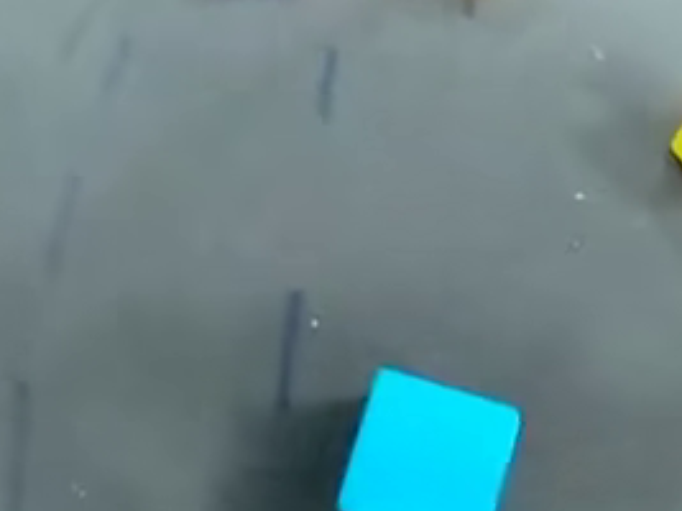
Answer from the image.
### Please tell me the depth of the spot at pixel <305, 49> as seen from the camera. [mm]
About 181 millimeters

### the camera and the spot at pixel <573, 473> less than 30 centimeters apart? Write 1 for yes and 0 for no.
1

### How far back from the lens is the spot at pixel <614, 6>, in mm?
About 186 millimeters

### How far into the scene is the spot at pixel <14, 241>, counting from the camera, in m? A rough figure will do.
About 0.16 meters

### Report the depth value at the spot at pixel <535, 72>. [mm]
About 170 millimeters

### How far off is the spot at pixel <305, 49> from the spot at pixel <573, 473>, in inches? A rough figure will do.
About 6 inches

